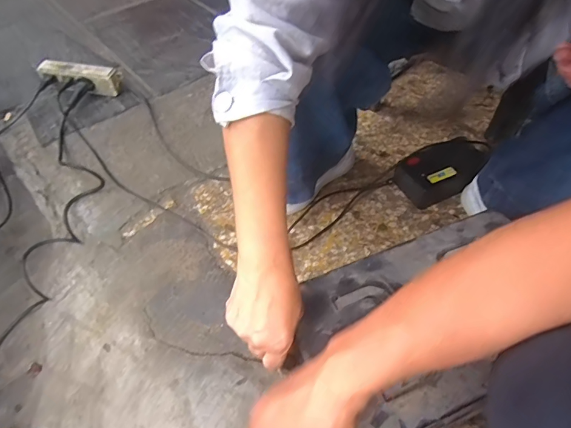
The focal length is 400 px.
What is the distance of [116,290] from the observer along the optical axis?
2.326 ft

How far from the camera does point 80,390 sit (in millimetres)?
670

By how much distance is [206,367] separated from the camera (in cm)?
61.2

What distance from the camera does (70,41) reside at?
0.996m

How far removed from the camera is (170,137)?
0.818 meters

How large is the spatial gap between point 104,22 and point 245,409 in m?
1.013

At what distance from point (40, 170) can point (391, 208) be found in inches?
26.25

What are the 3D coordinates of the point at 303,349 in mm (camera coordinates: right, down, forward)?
(19, 140, 414)

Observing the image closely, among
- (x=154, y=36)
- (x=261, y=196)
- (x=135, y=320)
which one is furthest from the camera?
(x=154, y=36)

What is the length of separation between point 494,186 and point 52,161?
777mm

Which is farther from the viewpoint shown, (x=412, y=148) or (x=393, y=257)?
(x=412, y=148)

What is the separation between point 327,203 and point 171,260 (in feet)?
1.025

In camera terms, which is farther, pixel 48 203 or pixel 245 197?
pixel 48 203

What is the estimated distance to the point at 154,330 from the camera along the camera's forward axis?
657 mm

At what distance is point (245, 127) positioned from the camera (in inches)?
14.13

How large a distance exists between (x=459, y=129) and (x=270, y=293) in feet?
2.352

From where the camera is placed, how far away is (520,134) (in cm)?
59.1

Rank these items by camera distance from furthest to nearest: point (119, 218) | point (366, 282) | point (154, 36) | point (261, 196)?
point (154, 36)
point (119, 218)
point (366, 282)
point (261, 196)

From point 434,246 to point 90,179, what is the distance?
2.028 feet

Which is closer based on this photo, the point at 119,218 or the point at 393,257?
the point at 393,257

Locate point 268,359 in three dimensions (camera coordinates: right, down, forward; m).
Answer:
(-0.016, 0.140, 0.384)

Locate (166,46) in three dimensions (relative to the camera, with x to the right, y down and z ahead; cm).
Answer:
(-29.5, -41.5, 98.9)

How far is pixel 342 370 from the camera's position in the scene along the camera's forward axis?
0.977 ft
